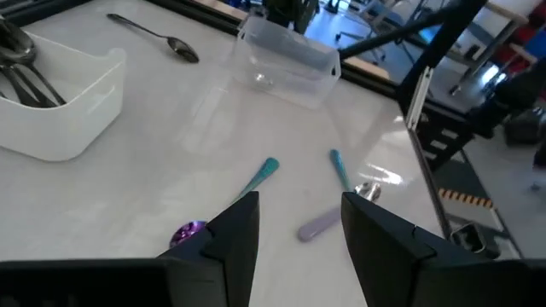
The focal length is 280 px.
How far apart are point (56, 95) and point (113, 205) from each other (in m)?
0.167

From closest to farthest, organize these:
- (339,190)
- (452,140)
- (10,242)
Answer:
(10,242) < (339,190) < (452,140)

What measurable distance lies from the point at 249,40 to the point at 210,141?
27.9 cm

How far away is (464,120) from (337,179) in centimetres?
55.7

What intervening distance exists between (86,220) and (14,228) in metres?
0.057

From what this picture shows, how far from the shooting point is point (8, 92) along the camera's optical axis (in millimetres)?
332

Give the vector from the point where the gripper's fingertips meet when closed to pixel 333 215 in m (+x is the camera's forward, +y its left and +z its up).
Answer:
(0.280, -0.071, -0.065)

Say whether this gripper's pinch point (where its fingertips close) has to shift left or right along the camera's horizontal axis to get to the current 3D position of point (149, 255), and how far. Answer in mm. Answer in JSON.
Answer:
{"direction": "left", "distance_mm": 139}

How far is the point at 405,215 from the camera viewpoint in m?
0.442

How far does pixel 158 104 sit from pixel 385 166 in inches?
16.28

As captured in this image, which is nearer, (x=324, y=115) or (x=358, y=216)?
(x=358, y=216)

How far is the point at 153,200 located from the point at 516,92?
79.5 centimetres

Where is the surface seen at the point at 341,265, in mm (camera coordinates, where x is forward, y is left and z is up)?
(348, -84, -139)

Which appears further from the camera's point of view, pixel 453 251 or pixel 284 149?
pixel 284 149

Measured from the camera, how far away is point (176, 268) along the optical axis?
3.7 centimetres

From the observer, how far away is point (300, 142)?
0.481 m

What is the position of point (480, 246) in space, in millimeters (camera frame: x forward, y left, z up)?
(378, -284, -126)

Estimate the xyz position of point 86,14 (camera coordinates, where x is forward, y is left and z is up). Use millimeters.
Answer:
(516, 358, 267)

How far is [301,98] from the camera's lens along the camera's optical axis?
548mm

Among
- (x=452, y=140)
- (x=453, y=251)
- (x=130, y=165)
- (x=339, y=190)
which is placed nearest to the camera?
(x=453, y=251)

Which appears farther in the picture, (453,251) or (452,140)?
(452,140)

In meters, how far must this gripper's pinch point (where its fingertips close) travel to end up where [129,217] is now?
0.261

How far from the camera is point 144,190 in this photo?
32.5 centimetres

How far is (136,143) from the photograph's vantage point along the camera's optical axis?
1.183 feet

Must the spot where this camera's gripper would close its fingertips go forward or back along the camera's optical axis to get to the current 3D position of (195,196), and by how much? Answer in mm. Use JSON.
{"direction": "forward", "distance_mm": 230}

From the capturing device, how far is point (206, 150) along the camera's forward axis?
1.293 ft

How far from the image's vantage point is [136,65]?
1.543 ft
